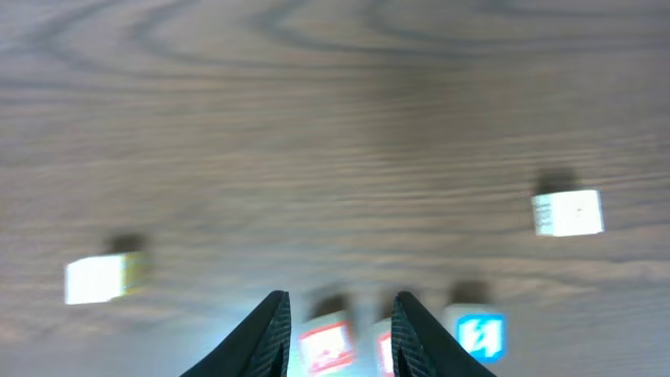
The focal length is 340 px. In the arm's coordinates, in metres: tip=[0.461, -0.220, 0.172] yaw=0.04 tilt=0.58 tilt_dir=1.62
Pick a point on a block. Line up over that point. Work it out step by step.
Block: pixel (568, 213)
Going straight down, the gripper lands at: (336, 259)
Gap right in the picture ≈ 0.167 m
Gap up in the picture ≈ 0.036 m
Picture right, in the arm's axes = (cos(yaw), sin(yaw)) = (cos(0.04), sin(0.04)) = (0.999, 0.040)
Picture up, in the arm's axes = (-sin(yaw), cos(yaw)) = (-0.040, 0.999)
Move = gap right · picture right + gap up · picture up = 0.167 · (0.999, 0.040) + 0.036 · (-0.040, 0.999) = (0.165, 0.043) m
Goal = tip + move = (0.461, -0.220) + (0.165, 0.043) = (0.626, -0.177) m
Length of the move = √(0.165² + 0.043²) = 0.171 m
Lined up before moving (within 0.02 m)? 0.171 ≥ 0.02, so no
